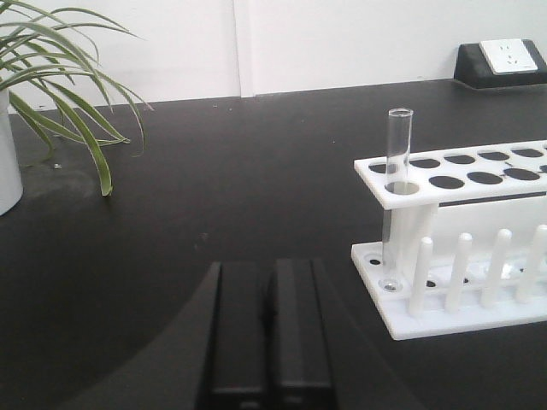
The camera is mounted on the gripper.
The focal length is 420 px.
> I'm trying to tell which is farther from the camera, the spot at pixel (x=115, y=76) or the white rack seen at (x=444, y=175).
Comparing the spot at pixel (x=115, y=76) with the white rack seen at (x=444, y=175), the object at greater depth is the spot at pixel (x=115, y=76).
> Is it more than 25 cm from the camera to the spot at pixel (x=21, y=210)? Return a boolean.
true
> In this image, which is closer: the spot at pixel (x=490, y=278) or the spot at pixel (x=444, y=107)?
Comparing the spot at pixel (x=490, y=278) with the spot at pixel (x=444, y=107), the nearer to the camera is the spot at pixel (x=490, y=278).
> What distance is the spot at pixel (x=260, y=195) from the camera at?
The distance from the camera to the spot at pixel (x=260, y=195) comes out to 48.7 cm.
